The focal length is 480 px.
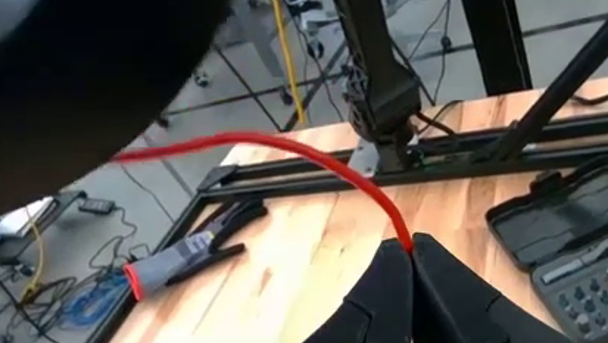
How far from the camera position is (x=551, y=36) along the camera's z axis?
2.212 m

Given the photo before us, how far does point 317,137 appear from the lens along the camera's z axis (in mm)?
855

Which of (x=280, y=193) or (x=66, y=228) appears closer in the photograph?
(x=280, y=193)

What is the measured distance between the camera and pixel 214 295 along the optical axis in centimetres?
65.3

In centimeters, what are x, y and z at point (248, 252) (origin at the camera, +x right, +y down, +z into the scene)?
(-7.8, 11.6, 69.2)

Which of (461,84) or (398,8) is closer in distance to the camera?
(461,84)

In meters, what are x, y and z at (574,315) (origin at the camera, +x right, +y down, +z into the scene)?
(0.229, 0.122, 0.376)

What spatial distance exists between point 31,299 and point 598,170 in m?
2.748

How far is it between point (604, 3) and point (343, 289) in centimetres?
242.1

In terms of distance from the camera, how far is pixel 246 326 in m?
0.579

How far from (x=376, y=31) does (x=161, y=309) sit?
1.541 feet

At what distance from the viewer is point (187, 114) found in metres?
3.707

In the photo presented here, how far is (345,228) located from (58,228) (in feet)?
9.528

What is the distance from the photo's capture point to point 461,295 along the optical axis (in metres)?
0.073

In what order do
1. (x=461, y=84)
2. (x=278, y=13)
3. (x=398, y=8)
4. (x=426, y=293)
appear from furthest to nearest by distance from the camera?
(x=398, y=8), (x=461, y=84), (x=278, y=13), (x=426, y=293)

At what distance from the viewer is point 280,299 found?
1.922 feet

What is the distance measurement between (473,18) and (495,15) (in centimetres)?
4.2

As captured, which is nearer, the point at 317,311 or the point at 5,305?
the point at 317,311

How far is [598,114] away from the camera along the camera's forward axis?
1.797 feet

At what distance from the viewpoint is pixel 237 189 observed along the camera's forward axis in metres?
0.812

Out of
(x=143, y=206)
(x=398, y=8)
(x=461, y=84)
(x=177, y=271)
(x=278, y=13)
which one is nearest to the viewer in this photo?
(x=177, y=271)

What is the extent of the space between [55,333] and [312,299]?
2073 millimetres

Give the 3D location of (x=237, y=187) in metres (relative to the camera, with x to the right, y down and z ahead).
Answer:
(-0.108, 0.027, 0.816)
